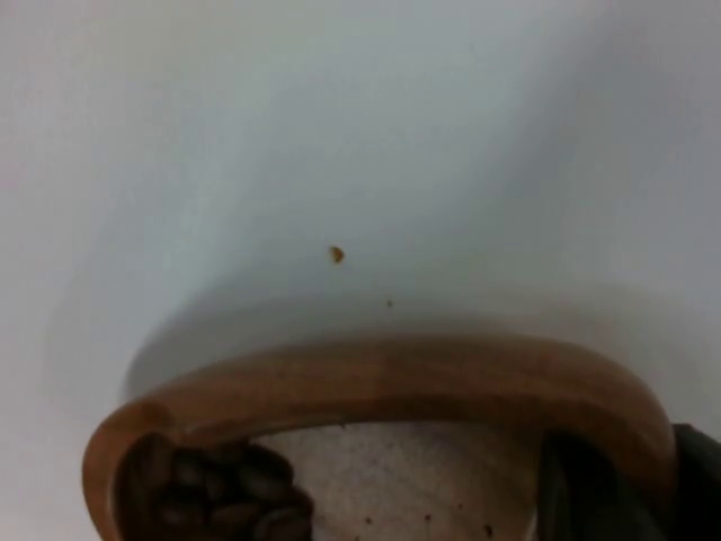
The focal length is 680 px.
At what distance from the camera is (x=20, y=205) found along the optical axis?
0.122m

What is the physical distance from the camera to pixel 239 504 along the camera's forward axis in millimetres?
127

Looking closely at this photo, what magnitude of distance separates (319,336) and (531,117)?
0.052 metres

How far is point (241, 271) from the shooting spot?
0.400 feet

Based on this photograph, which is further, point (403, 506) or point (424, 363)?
point (403, 506)

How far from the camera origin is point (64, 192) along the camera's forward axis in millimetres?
121

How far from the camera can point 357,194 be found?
117 millimetres

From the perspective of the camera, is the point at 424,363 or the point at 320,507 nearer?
the point at 424,363

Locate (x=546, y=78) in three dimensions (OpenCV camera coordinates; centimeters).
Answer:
(3.0, -3.4, 11.1)

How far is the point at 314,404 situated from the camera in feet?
0.350

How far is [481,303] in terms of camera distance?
0.121 meters

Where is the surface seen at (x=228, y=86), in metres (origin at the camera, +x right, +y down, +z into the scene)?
(-0.022, -0.034, 0.115)

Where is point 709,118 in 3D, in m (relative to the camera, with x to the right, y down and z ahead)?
(0.056, -0.027, 0.111)

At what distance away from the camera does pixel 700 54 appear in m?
0.109

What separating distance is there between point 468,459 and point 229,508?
45 mm

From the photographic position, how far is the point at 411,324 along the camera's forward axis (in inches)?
4.82

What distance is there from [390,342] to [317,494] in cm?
3.6

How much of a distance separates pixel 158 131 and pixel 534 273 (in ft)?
0.225

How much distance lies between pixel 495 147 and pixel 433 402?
0.143 ft
